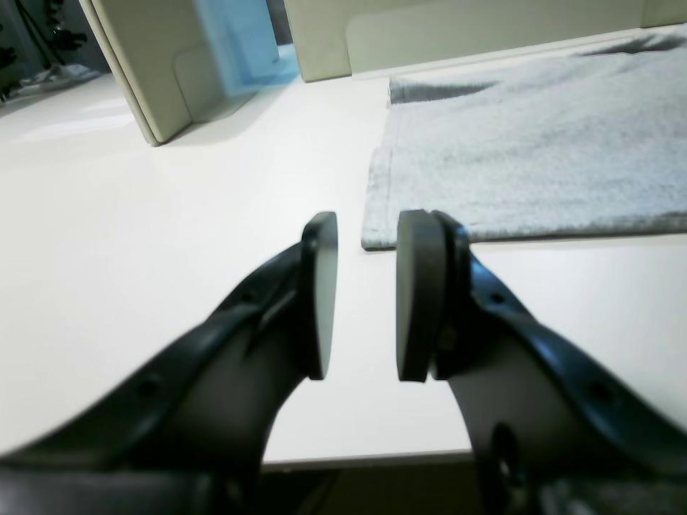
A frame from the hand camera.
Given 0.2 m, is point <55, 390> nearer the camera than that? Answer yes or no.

no

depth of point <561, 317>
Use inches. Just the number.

7.9

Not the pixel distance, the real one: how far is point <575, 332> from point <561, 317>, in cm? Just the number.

1.2

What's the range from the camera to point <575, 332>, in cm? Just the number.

19.2

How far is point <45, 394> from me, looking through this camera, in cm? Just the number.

24.3

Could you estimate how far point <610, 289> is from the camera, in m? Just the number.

0.210

